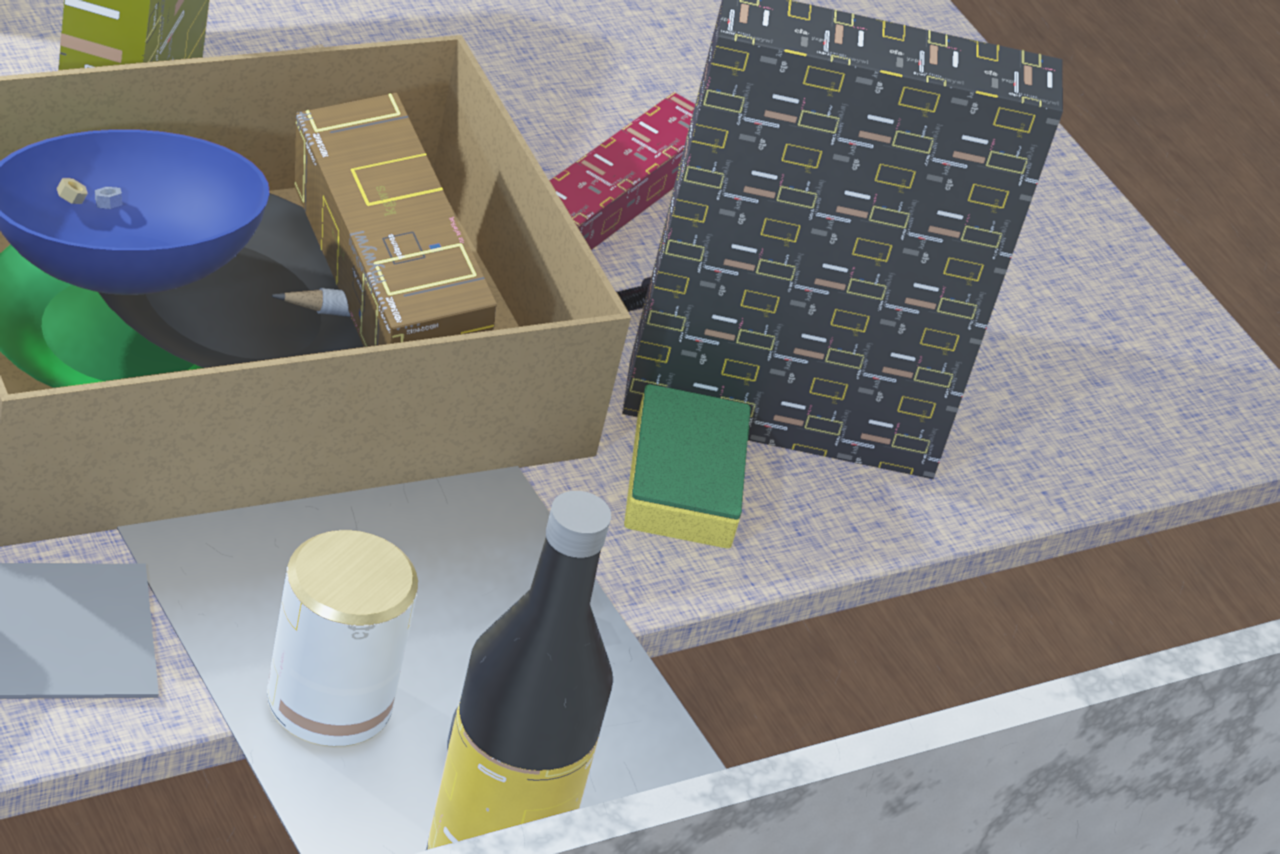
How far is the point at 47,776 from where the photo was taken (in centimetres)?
175.8

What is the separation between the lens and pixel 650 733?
186.8 centimetres

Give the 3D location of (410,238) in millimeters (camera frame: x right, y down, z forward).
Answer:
(-145, -119, 1990)

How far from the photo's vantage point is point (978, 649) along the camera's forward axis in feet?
9.66

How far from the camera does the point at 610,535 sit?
1991 mm

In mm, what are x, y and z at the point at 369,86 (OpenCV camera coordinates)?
(-185, -233, 2147)

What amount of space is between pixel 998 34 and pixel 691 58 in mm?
1399

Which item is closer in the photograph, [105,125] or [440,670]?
[440,670]

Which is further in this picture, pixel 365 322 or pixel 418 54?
pixel 418 54

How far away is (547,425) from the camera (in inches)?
78.86

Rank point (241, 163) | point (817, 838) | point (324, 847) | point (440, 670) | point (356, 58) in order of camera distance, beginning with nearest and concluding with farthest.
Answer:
point (817, 838)
point (324, 847)
point (440, 670)
point (241, 163)
point (356, 58)

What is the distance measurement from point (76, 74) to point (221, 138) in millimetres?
124

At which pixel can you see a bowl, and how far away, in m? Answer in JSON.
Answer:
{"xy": [151, 212], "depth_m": 2.016}

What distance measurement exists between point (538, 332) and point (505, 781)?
391mm

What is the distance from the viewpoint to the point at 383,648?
5.782 ft

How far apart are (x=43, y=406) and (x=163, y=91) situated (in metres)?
0.34

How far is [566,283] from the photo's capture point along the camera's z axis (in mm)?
2037

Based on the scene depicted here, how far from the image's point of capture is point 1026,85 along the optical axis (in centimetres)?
190.0
